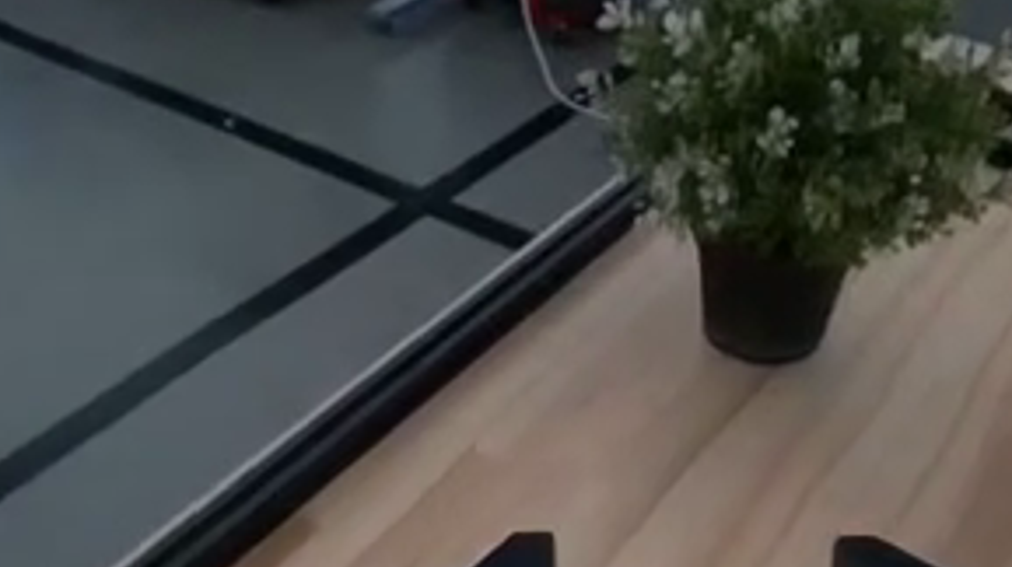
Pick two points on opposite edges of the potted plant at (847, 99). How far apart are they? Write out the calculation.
Real size ≈ 14.3 cm
Edges: (649, 199), (963, 42)
Apparent size = √((963 - 649)² + (199 - 42)²) = 351 px
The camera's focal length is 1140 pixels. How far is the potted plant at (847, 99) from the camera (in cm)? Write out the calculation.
Depth = focal length · real size / apparent size = 1140 · 14.3 / 351 = 46.4 cm
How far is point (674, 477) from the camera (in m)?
0.53
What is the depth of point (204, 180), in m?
2.42
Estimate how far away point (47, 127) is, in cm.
259.0
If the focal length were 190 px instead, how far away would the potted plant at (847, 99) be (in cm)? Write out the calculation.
Depth = focal length · real size / apparent size = 190 · 14.3 / 351 = 7.7 cm
